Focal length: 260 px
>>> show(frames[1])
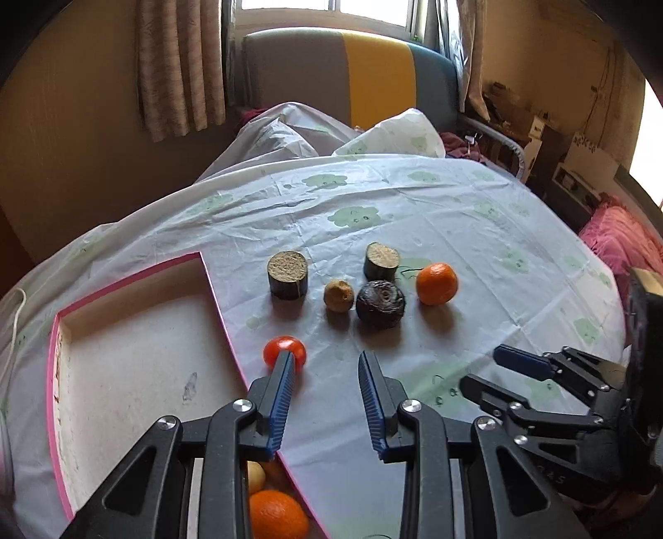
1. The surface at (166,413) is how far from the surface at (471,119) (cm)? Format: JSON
{"answer_cm": 167.1}
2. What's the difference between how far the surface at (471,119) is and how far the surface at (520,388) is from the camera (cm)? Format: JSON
{"answer_cm": 86.1}
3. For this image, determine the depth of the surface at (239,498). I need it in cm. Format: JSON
{"answer_cm": 3.9}
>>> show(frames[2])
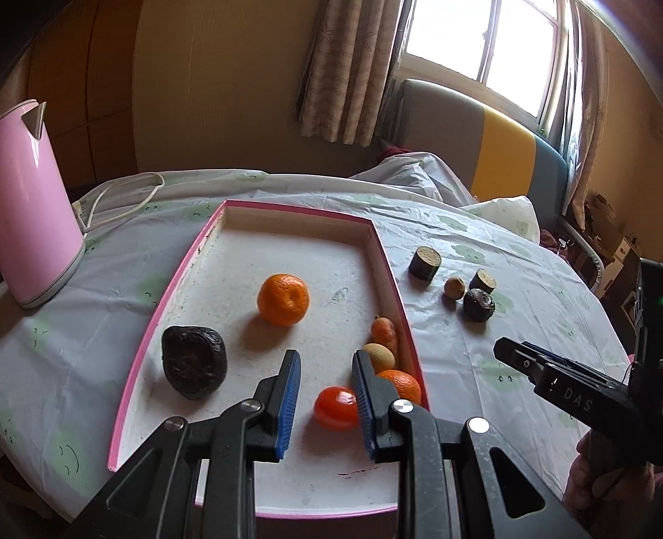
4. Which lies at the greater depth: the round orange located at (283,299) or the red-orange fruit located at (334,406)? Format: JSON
{"answer": "round orange"}
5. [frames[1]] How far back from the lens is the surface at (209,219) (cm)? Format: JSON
{"answer_cm": 28.2}
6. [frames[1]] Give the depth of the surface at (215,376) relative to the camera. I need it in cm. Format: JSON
{"answer_cm": 16.9}
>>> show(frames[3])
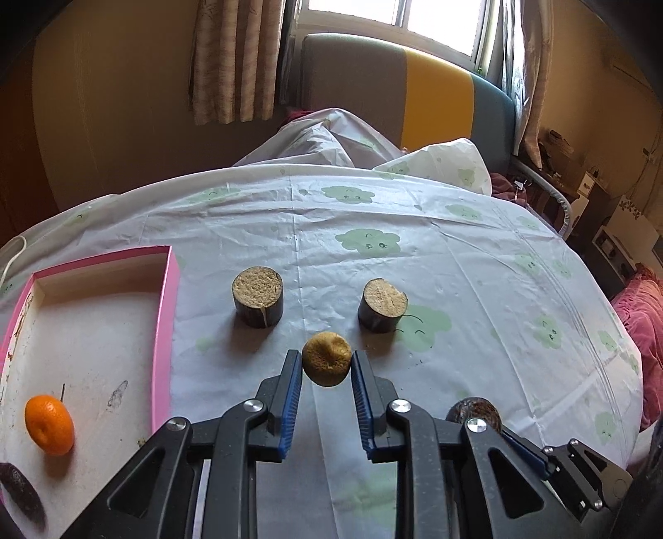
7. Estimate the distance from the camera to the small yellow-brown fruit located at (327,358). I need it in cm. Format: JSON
{"answer_cm": 11.4}
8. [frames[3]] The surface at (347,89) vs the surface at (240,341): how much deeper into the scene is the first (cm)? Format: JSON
{"answer_cm": 52.9}
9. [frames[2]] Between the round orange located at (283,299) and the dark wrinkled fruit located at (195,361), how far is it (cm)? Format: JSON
{"answer_cm": 7.7}
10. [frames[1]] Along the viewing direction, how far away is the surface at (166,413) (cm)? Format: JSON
{"answer_cm": 14.4}
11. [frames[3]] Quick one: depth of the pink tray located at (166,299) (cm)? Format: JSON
{"answer_cm": 14.8}
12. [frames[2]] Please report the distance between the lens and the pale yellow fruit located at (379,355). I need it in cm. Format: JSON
{"answer_cm": 17.2}
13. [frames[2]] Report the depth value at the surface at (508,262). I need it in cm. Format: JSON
{"answer_cm": 37.5}
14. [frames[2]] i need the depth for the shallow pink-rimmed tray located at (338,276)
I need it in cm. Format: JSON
{"answer_cm": 26.1}
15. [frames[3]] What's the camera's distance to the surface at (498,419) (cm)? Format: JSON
{"answer_cm": 11.9}
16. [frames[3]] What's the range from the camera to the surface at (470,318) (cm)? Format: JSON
{"answer_cm": 20.0}
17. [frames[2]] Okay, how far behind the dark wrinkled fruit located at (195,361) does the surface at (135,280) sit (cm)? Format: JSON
{"answer_cm": 7.1}
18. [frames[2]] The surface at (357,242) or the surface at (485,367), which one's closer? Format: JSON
{"answer": "surface at (485,367)"}
